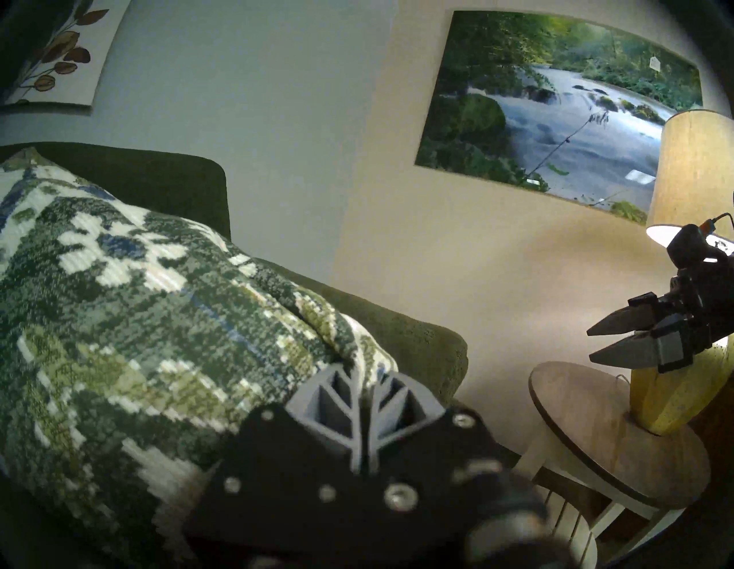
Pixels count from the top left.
Depth of the point at [515, 244] from the viewer? In m, please. Answer in JSON.
Answer:
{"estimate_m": 1.142}
Which of these is closer to the viewer: the round wooden side table at [596, 428] or the point at [314, 402]? Answer in JSON.
Answer:
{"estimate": "point at [314, 402]"}
Am I right that the point at [329, 104] is closer to the camera than the point at [238, 84], or not? Answer in JSON.
Answer:
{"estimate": false}
How far away does the point at [603, 245] sit from the point where this was shot? In m, please. Answer in JSON.
Answer:
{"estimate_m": 0.962}
